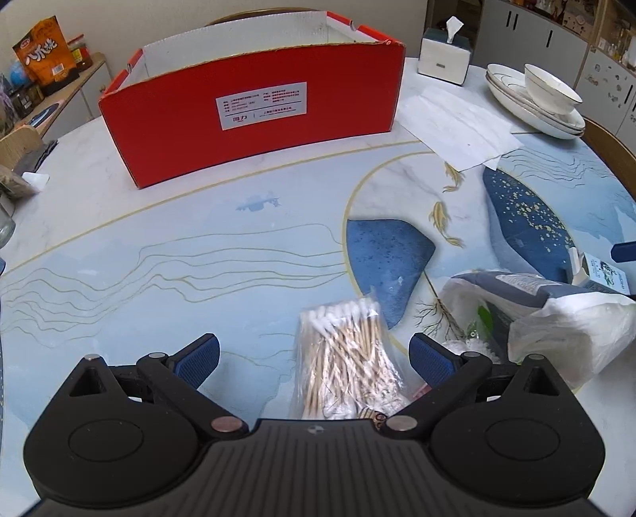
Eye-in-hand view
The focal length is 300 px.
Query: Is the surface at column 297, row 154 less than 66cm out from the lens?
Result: yes
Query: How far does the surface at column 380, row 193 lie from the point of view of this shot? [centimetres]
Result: About 24.9cm from the camera.
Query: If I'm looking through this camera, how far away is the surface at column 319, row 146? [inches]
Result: About 11.3in.
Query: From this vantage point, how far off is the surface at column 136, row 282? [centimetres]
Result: 20.3cm, roughly.
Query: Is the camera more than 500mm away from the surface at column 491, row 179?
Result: no
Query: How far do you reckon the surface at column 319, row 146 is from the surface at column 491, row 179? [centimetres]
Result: About 18.5cm.
